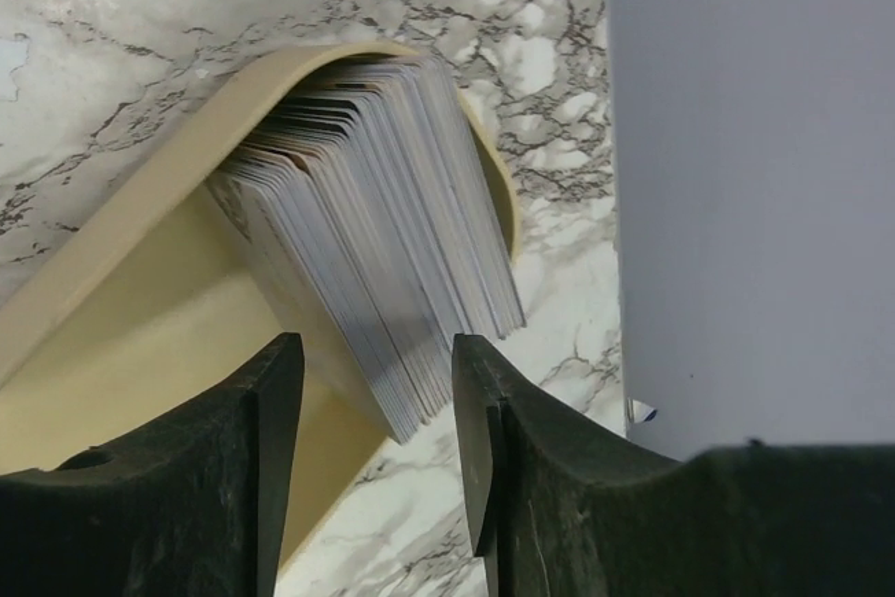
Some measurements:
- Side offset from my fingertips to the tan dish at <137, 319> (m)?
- left 0.071 metres
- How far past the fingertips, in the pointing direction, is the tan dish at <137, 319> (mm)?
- 19 millimetres
